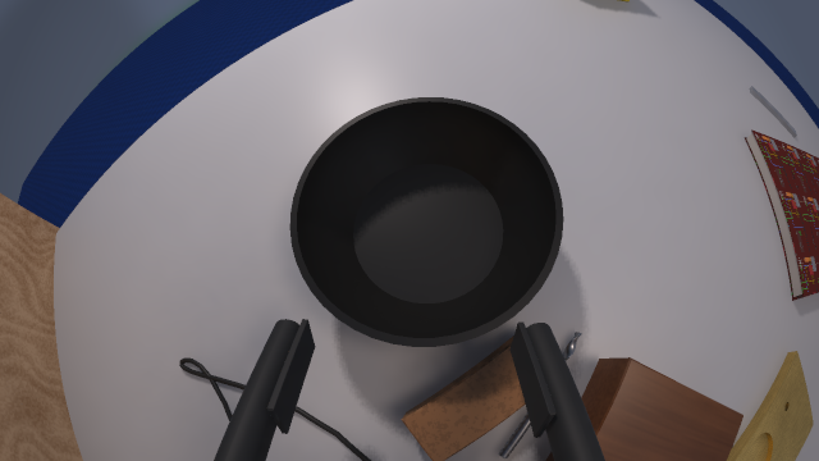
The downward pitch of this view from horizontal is 67°.
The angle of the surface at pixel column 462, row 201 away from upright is 90°.
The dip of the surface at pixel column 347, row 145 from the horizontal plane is 67°.
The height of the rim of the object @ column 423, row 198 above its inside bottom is 3.1 cm.
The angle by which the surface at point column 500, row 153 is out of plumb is 29°.
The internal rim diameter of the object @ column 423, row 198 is 10.9 cm.
